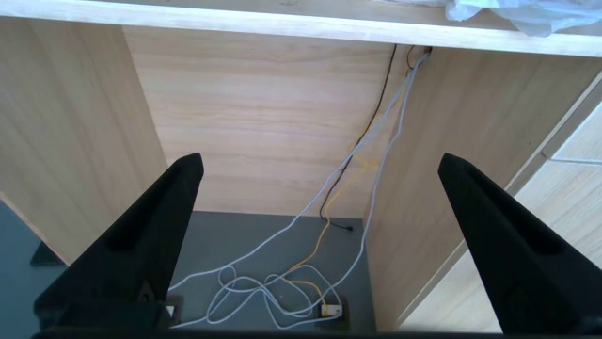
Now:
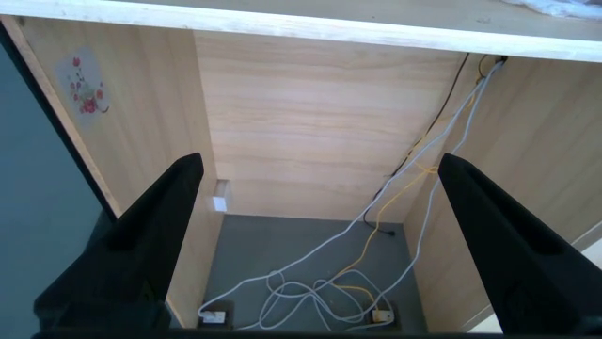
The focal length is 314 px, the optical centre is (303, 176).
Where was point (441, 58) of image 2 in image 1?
[371, 51]
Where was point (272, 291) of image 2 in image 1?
[222, 286]
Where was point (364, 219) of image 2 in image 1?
[320, 215]
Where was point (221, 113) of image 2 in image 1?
[163, 108]
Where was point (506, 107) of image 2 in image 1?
[430, 98]
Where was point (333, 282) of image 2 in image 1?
[285, 276]
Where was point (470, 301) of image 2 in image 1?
[404, 294]
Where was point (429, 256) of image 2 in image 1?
[378, 251]
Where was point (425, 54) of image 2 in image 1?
[355, 46]
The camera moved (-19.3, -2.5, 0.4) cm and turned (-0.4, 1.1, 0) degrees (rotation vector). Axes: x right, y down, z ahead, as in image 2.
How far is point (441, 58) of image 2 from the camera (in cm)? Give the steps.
Same point in image 1: (371, 51)
Lens distortion: small
With the camera's turn undone = (371, 51) rotated by (0.4, -1.1, 0) degrees = (365, 49)
Shift in x = 365 − 441 = -76 px
Pixels from centre = 365 − 303 = 62 px
Depth = (focal length × move right − pixels from centre × move ahead) ÷ shift = (314 × (-19.3) − 62 × 0.4) ÷ (-76) = (-6060.2 − 24.8) ÷ (-76) = -6085 ÷ (-76) = 80.1 cm
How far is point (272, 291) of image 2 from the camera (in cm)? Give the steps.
Same point in image 1: (222, 286)
Lens distortion: small
With the camera's turn undone = (222, 286) rotated by (0.4, -1.1, 0) degrees = (216, 284)
Shift in x = 216 − 272 = -56 px
Pixels from centre = 216 − 303 = -87 px
Depth = (focal length × move right − pixels from centre × move ahead) ÷ shift = (314 × (-19.3) − (-87) × 0.4) ÷ (-56) = (-6060.2 − (-34.8)) ÷ (-56) = -6025.4 ÷ (-56) = 107.6 cm
